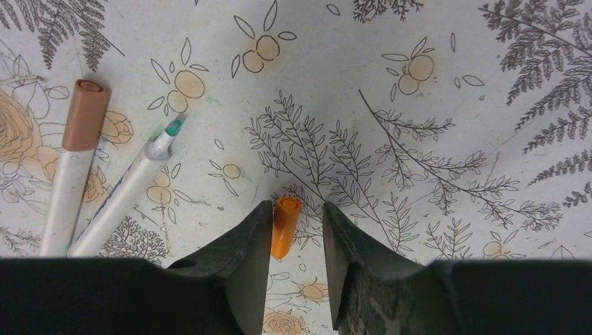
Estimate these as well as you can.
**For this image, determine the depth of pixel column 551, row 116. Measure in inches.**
4.9 in

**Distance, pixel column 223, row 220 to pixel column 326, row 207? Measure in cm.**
6.0 cm

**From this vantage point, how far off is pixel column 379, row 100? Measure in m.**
0.125 m

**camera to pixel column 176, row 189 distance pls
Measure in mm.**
151 mm

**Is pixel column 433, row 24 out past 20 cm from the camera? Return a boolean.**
false

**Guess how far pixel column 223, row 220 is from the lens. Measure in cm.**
15.9 cm

